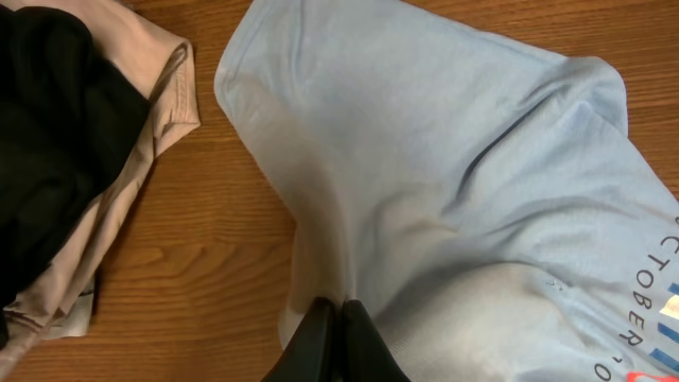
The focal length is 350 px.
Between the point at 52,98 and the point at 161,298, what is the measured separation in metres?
0.178

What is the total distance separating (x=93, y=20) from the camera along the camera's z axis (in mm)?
239

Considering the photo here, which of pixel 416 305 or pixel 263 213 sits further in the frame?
pixel 263 213

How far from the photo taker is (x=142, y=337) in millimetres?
298

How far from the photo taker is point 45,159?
7.14 inches

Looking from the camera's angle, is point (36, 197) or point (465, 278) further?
point (465, 278)

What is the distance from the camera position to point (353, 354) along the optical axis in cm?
6.3

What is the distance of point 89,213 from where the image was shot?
23.9 centimetres

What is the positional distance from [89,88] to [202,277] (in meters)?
0.165

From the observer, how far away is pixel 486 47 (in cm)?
27.1

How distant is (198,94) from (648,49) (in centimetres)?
37.3

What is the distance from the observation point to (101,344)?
300 mm

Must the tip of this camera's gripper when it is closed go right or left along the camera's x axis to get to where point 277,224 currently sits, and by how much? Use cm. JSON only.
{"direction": "left", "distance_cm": 5.3}

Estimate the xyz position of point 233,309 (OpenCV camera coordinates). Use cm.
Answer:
(-9.2, 10.1, 29.5)

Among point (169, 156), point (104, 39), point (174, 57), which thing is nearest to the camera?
point (104, 39)

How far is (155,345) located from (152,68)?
0.758ft

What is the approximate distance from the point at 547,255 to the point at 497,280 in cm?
4.4

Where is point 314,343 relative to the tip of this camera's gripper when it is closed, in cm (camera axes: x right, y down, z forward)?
(-0.4, -0.4, -2.8)

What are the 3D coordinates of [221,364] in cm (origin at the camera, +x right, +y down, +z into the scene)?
(-10.4, 14.9, 29.6)

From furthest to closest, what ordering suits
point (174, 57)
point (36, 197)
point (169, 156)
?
1. point (169, 156)
2. point (174, 57)
3. point (36, 197)

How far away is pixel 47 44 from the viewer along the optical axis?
0.202m

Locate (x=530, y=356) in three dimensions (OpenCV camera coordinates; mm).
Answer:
(147, 127, 264)

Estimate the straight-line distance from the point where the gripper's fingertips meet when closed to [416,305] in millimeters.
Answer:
184

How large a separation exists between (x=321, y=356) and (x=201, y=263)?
26.2 centimetres

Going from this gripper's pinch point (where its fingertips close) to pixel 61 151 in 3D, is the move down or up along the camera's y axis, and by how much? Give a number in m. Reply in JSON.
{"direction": "up", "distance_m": 0.056}

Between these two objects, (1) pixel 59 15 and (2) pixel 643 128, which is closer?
(1) pixel 59 15

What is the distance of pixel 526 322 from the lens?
0.258 metres
